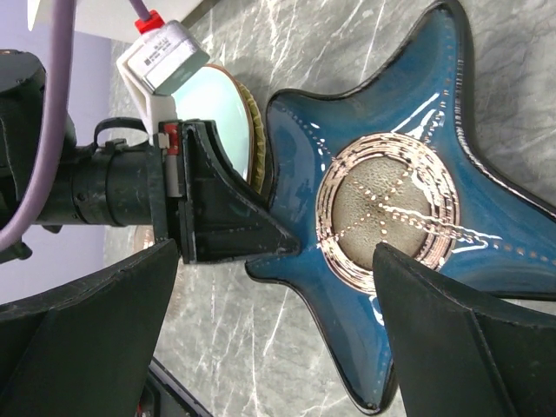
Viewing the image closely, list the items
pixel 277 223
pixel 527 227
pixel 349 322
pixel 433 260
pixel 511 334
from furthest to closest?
pixel 277 223, pixel 349 322, pixel 433 260, pixel 527 227, pixel 511 334

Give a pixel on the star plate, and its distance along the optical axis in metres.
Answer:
[391, 200], 0.216 metres

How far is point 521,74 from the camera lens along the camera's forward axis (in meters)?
0.172

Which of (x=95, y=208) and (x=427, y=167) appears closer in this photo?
(x=427, y=167)

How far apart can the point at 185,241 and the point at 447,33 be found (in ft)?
0.639

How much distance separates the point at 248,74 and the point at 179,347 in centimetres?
36.2

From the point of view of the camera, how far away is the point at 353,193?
0.238 m

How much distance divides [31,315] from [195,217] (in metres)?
0.163

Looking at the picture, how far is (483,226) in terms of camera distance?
173 millimetres

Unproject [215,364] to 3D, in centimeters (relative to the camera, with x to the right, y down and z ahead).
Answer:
(-7.9, 18.1, 39.0)

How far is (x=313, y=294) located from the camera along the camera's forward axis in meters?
0.236

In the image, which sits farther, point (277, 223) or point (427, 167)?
point (277, 223)

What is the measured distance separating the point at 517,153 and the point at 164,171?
20.1 cm

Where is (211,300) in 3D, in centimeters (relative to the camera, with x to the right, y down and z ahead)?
(-8.6, 11.0, 40.0)

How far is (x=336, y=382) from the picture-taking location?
10.09 inches

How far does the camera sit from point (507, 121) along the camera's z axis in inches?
6.92

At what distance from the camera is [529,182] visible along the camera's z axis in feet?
0.551

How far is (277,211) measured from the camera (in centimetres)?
26.4
